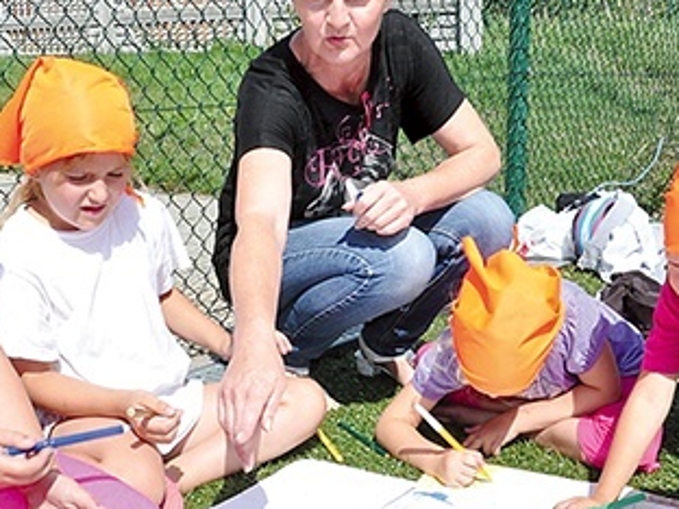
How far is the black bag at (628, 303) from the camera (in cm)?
304.1
